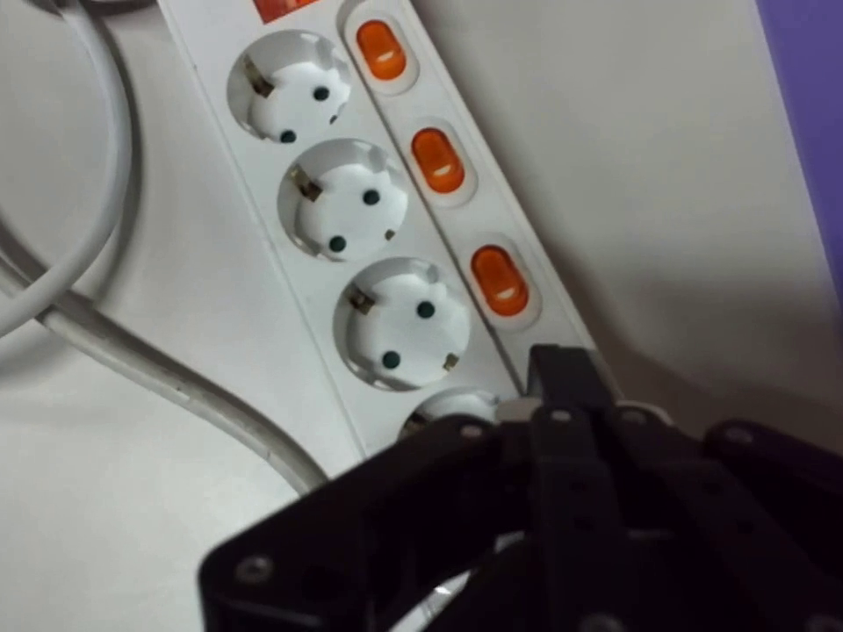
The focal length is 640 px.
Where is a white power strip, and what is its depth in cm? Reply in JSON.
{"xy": [417, 270], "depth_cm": 19.5}
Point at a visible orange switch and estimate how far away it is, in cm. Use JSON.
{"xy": [499, 277], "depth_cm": 18.7}
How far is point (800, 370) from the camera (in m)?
0.209
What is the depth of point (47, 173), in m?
0.242
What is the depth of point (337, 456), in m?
0.214
